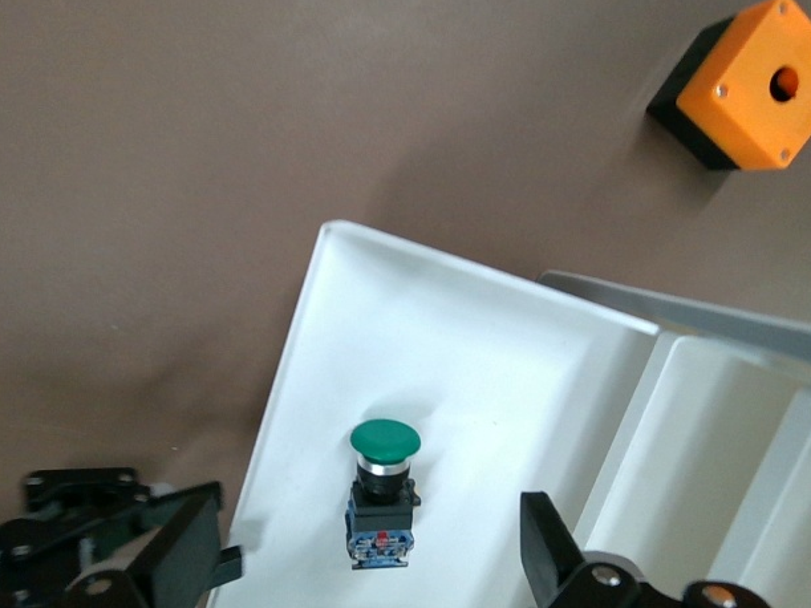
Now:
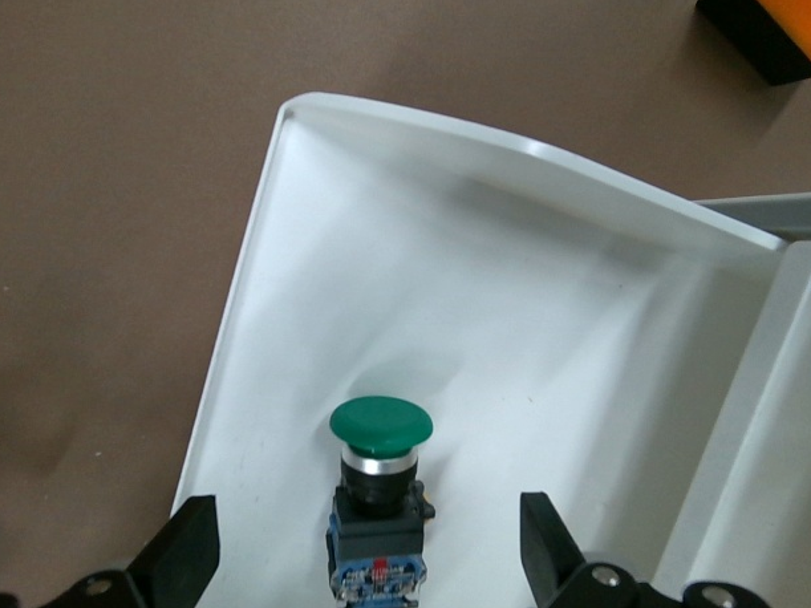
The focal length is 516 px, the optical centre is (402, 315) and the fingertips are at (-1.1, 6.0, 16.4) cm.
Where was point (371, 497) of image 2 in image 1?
[376, 489]
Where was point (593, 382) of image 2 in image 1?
[543, 411]
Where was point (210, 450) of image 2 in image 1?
[267, 455]
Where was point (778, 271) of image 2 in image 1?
[653, 348]
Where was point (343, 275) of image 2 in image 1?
[362, 336]
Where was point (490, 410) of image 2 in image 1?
[464, 430]
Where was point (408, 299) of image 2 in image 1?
[407, 353]
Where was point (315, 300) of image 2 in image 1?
[342, 353]
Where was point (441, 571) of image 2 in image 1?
[425, 542]
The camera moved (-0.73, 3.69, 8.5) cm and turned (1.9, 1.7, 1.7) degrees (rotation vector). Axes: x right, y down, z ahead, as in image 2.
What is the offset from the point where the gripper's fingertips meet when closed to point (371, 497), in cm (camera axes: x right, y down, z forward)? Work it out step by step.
Same point in image 1: (376, 489)
Lens distortion: small, but there's too little parallax to triangulate reliably
Depth ≈ 18.6 cm
Right of the camera = (x - centre x) · depth / focal length = (371 - 402) · 18.6 / 516 = -1.1 cm
Down from the camera = (y - centre y) · depth / focal length = (497 - 315) · 18.6 / 516 = 6.6 cm
Offset = (right, down, depth) - fingertips = (-1.1, 6.6, 18.6) - (-1.1, 6.0, 16.4) = (0.0, 0.6, 2.2) cm
Between the fingers? no
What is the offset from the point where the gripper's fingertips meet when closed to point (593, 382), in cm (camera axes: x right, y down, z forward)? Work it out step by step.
Same point in image 1: (543, 411)
Lens distortion: small
With the camera's turn undone = (543, 411) rotated by (-1.9, -1.7, -1.7) degrees = (531, 424)
Parallax in x = 531 - 593 = -62 px
Pixels from centre = 531 - 402 = 129 px
Depth = (focal length · move right - pixels from centre · move ahead) / parallax = (516 · (-0.73) - 129 · 8.5) / (-62) = (-376.68 - 1096.5) / (-62) = -1473.18 / (-62) = 23.8 cm
Right of the camera = (x - centre x) · depth / focal length = (593 - 402) · 23.8 / 516 = 8.8 cm
Down from the camera = (y - centre y) · depth / focal length = (382 - 315) · 23.8 / 516 = 3.1 cm
Offset = (right, down, depth) - fingertips = (8.8, 3.1, 23.8) - (-1.1, 6.0, 16.4) = (9.9, -2.9, 7.4) cm
Between the fingers? no
